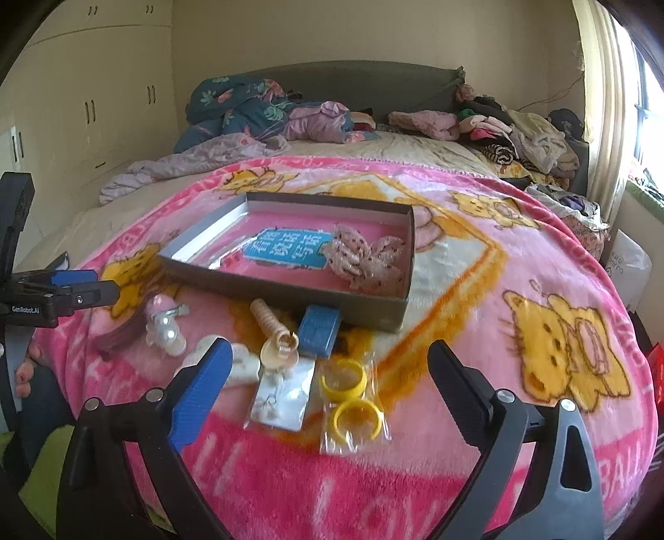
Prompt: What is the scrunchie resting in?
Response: The scrunchie is resting in a shallow open box with a pink inside.

Prompt: Okay, and how long is the small blue box at (320,330)?
Response: The estimated length of the small blue box at (320,330) is 1.8 inches.

Prompt: Can you tell me whether the spotted scrunchie at (365,258) or the small blue box at (320,330) is closer to the camera?
Response: Between the spotted scrunchie at (365,258) and the small blue box at (320,330), the one more in the foreground is the small blue box.

Prompt: I'd like to know the width of the small blue box at (320,330).
Response: From the image, the width of the small blue box at (320,330) is estimated at 1.3 inches.

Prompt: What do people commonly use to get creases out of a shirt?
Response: A clothes iron

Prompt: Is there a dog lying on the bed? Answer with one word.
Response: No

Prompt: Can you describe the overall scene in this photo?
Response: A bedroom is seen from behind a pair of dark gripper jaws, with a large bed covered by a pink blanket with yellow cartoon animals. An open box and several small accessories lie on the blanket. Clothes and bedding are piled at the far end, with pale cupboards on the left and a curtained window on the right.

